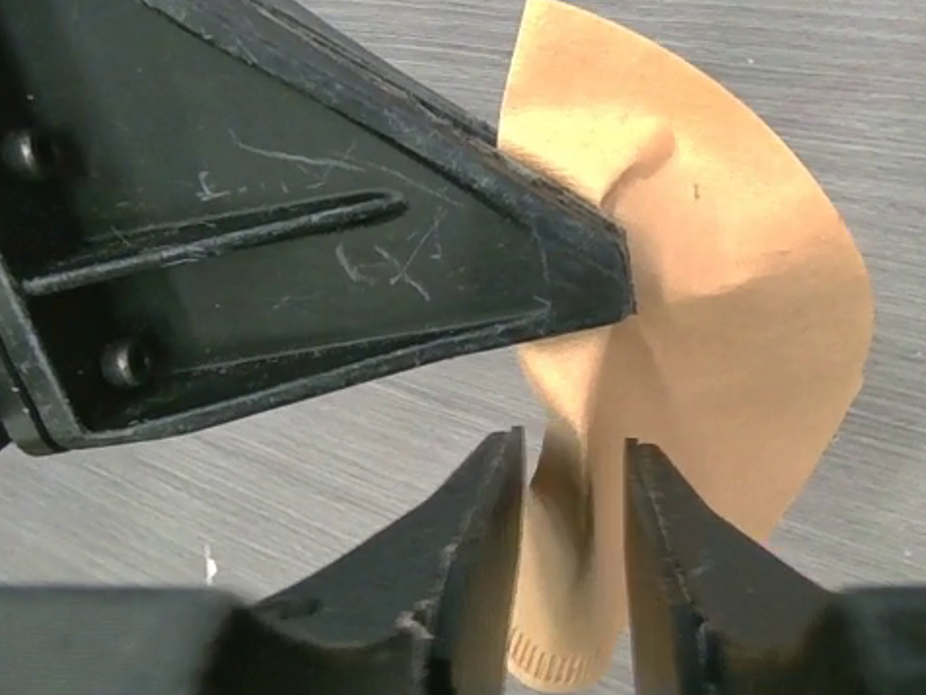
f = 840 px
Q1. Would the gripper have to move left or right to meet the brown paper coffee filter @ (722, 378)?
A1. right

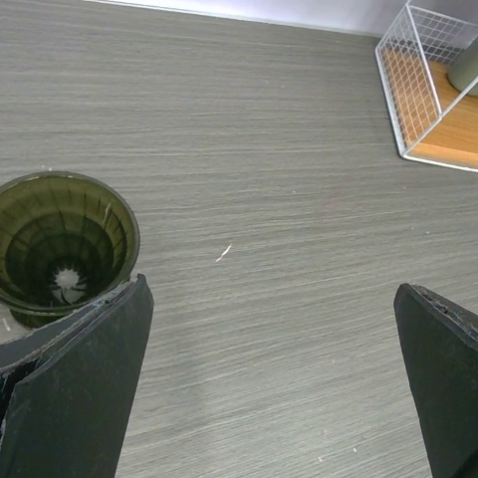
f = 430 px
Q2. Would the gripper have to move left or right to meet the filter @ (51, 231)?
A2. left

